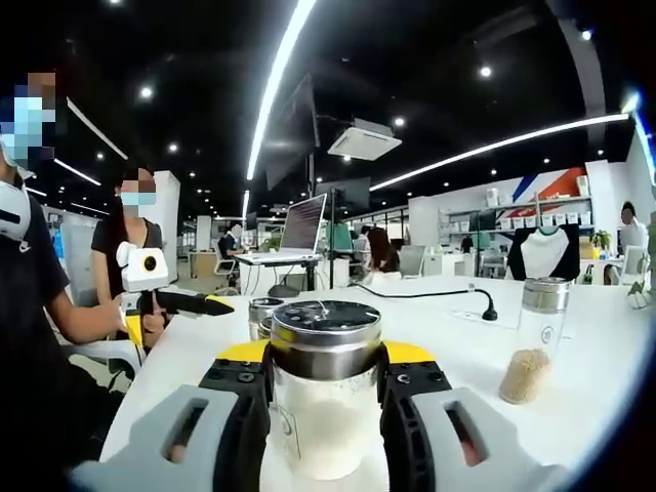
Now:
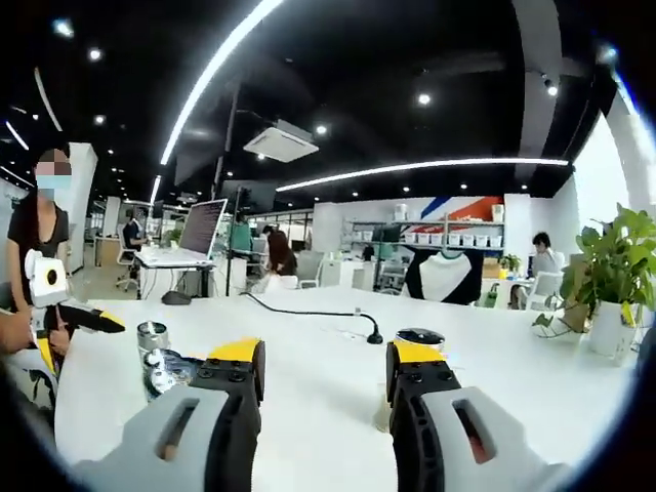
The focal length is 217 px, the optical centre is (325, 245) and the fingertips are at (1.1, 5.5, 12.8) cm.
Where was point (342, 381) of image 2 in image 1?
[464, 356]
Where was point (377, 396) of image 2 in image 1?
[502, 368]
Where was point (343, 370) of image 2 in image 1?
[463, 345]
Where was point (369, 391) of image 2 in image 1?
[491, 365]
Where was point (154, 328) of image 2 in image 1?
[268, 302]
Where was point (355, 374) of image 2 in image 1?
[474, 350]
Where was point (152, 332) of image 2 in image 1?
[266, 304]
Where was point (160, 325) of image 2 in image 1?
[274, 300]
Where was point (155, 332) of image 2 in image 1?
[270, 304]
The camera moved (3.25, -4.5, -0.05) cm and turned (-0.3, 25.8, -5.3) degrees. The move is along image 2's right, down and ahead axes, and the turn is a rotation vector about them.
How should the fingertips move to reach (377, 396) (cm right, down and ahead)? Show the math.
In image 1: (502, 368)
Lens distortion: too large to triangulate
Depth ≈ 24.2 cm
Right of the camera ≈ 7.2 cm
Down from the camera ≈ 21.0 cm
Offset = (right, down, depth) - fingertips = (7.2, 21.0, 24.2) - (1.1, 5.5, 12.8) = (6.1, 15.5, 11.4) cm
If I closed now, would that point be between the fingertips? no
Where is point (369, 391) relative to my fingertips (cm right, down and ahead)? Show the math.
In image 1: (491, 365)
Lens distortion: too large to triangulate
Depth ≈ 25.7 cm
Right of the camera ≈ 6.3 cm
Down from the camera ≈ 21.1 cm
Offset = (right, down, depth) - fingertips = (6.3, 21.1, 25.7) - (1.1, 5.5, 12.8) = (5.2, 15.6, 12.9) cm
If I closed now, would that point be between the fingertips? no
